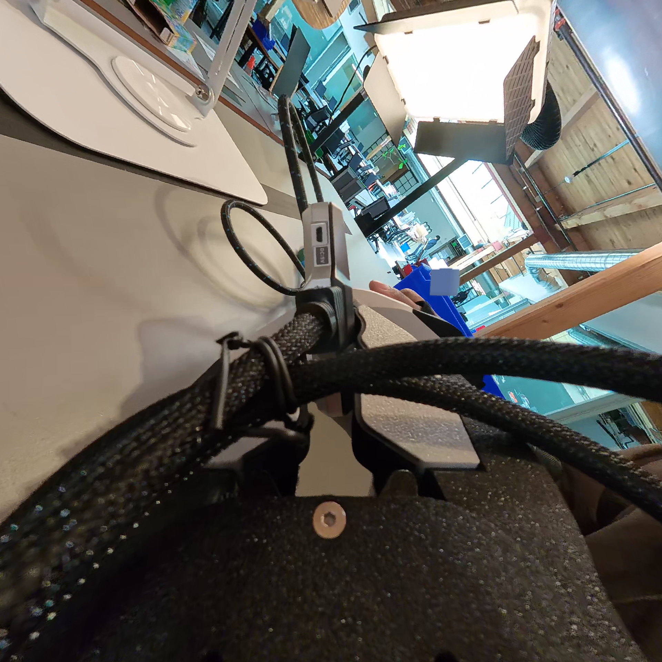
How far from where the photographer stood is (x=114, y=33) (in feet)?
0.812

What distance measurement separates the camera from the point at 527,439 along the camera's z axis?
6.9 cm

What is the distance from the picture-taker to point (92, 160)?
0.166 metres

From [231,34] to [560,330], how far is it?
195.1 centimetres

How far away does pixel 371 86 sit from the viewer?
0.519 metres

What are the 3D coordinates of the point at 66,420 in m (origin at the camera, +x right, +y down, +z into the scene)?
(-0.095, 0.032, 0.100)

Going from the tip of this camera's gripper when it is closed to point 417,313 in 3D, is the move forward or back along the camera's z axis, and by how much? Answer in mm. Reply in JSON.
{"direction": "forward", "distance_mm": 60}

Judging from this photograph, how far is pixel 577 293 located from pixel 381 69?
5.330 feet

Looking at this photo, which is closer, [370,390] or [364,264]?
[370,390]

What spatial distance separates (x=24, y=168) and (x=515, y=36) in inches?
23.07

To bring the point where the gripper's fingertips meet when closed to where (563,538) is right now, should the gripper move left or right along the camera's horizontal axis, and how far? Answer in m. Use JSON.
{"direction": "right", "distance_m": 0.043}

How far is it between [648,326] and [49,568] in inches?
183.35

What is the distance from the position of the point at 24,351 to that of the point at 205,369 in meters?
0.070

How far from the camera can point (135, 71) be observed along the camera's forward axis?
0.228 meters

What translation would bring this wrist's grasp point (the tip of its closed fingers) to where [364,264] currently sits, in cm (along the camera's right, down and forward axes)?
(7.3, -13.3, 45.2)

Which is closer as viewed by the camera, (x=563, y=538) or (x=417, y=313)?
(x=563, y=538)

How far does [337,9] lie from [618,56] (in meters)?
2.101

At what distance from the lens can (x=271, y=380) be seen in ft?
0.222

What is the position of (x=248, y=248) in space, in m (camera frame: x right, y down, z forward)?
(-0.076, -0.076, 0.256)

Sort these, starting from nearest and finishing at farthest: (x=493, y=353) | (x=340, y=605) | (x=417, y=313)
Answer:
(x=340, y=605), (x=493, y=353), (x=417, y=313)

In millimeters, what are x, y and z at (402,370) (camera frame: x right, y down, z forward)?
(17, 10, 68)

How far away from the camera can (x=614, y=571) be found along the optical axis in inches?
10.04

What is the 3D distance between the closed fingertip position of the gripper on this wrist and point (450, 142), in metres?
0.693

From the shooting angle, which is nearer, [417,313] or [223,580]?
[223,580]

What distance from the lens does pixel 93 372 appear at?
0.372 ft

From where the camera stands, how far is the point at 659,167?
57.16 inches

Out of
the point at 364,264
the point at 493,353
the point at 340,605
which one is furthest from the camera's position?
the point at 364,264
